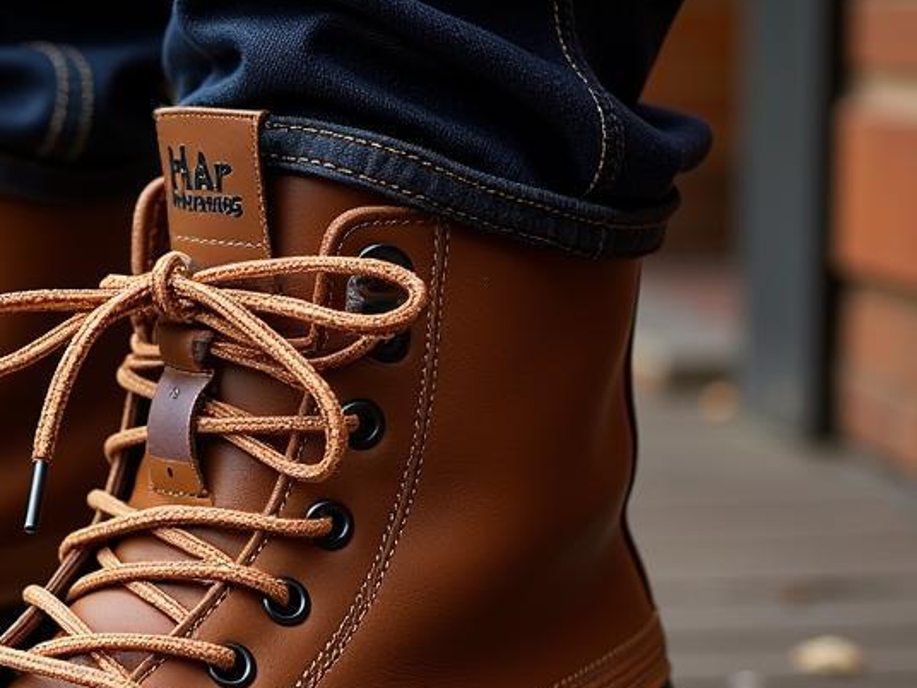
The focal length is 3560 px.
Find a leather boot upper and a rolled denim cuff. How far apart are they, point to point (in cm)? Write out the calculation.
Leather boot upper: at (337, 604), depth ≈ 90.2 cm
Rolled denim cuff: at (464, 190), depth ≈ 89.3 cm
Difference in the image plane ≈ 10.9 cm
Depth difference = 90.2 − 89.3 = 0.9 cm
Distance = √(difference in the image plane² + depth difference²) = √(10.9² + 0.9²) = 10.9 cm
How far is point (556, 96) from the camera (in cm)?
90.0
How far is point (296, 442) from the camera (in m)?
0.90
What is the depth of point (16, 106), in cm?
110.7
